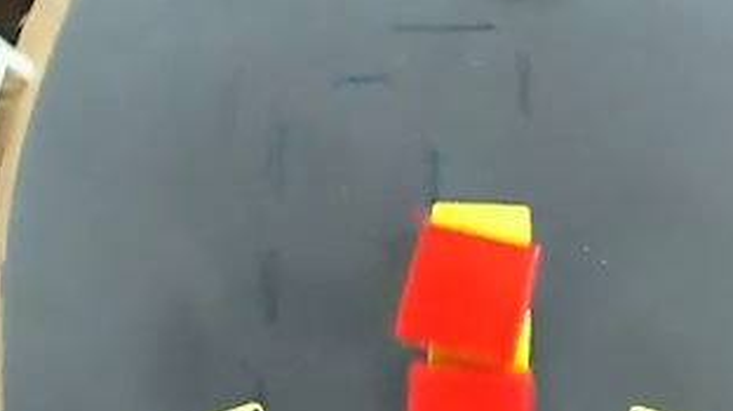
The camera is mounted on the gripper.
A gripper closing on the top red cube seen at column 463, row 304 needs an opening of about 1 inch.
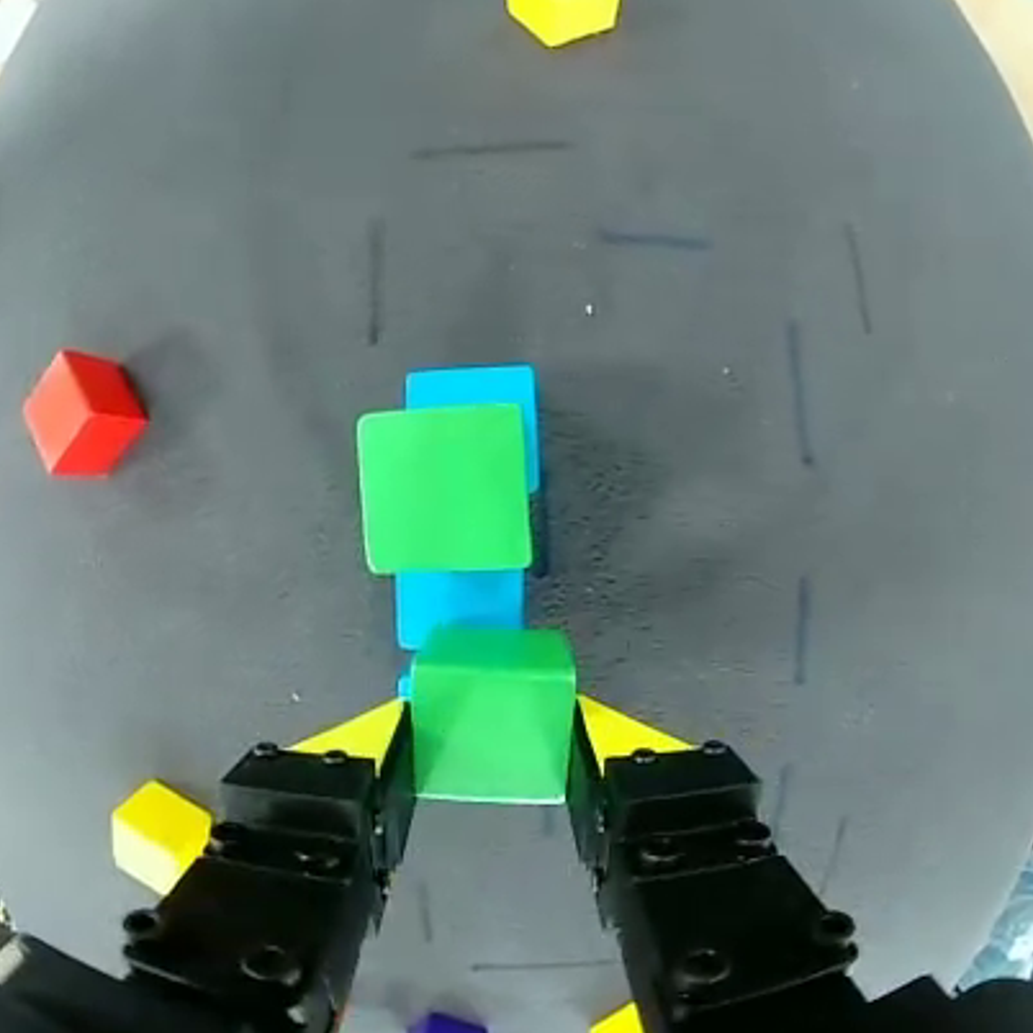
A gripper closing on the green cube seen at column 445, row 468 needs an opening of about 1 inch.
